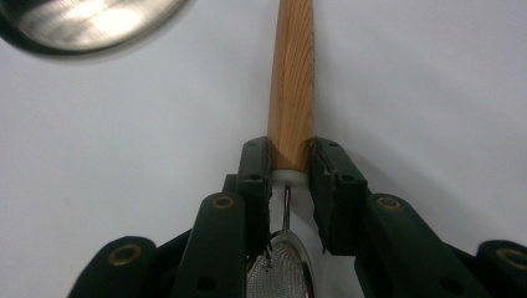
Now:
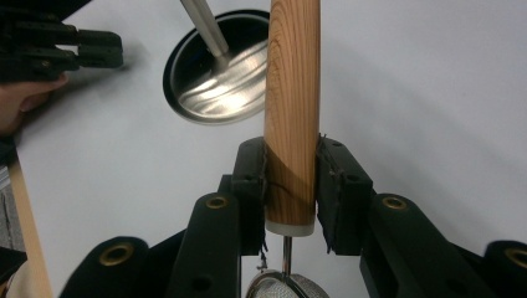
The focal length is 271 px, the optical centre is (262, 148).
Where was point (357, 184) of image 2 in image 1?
on the gripper
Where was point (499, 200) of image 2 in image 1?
[516, 125]
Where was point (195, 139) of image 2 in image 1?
[59, 90]
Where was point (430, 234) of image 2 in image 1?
on the gripper
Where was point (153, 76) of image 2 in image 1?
out of view
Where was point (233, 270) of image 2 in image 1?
on the gripper
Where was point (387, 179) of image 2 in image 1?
[369, 116]
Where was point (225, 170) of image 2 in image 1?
[118, 135]
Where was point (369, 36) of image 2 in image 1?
out of view
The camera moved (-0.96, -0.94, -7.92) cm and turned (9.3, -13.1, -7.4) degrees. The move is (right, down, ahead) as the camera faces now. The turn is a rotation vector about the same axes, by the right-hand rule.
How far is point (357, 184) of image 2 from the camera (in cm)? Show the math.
Same point in image 1: it moves with the camera, so can't triangulate
Estimated depth: about 7.4 cm
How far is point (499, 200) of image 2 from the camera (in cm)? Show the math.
Same point in image 1: (516, 125)
Lens distortion: small
Without the rotation = (516, 125) rotated by (-9.3, 13.1, 7.4) degrees = (670, 218)
Shift in x = 670 - 499 = 171 px
Pixels from centre = 670 - 262 = 408 px
Depth = (focal length * move right - pixels from centre * move ahead) / shift = (271 * (-0.96) - 408 * (-7.92)) / 171 = (-260.16 - (-3231.36)) / 171 = 2971.2 / 171 = 17.4 cm
